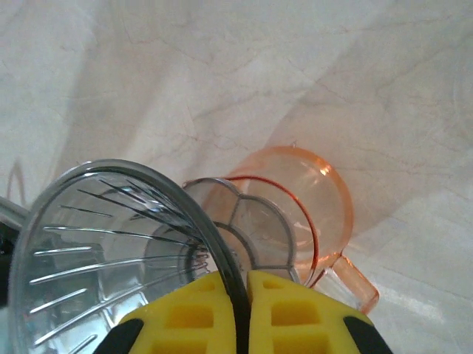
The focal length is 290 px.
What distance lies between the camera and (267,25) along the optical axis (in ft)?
0.754

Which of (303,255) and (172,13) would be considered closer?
(303,255)

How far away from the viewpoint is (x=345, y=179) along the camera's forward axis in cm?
21.8

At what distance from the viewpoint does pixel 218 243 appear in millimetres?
80

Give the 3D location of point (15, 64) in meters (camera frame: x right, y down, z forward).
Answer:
(-0.274, -0.144, 0.363)

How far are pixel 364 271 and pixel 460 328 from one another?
0.068 meters

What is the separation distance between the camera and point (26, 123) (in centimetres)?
36.7

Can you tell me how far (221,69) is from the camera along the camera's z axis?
0.250 metres

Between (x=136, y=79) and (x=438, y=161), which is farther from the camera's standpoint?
(x=136, y=79)

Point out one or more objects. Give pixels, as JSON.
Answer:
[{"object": "orange see-through server", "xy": [310, 215]}, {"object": "smoky grey ribbed dripper", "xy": [110, 251]}]

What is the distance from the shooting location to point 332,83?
0.215m

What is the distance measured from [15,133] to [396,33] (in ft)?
1.442

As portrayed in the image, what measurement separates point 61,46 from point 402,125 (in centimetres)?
35.7

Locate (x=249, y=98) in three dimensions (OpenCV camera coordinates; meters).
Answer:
(0.014, -0.066, 0.242)

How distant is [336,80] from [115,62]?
220 mm

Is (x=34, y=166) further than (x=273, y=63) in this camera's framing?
Yes

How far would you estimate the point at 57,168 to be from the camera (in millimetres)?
352

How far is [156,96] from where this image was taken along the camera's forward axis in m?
0.281
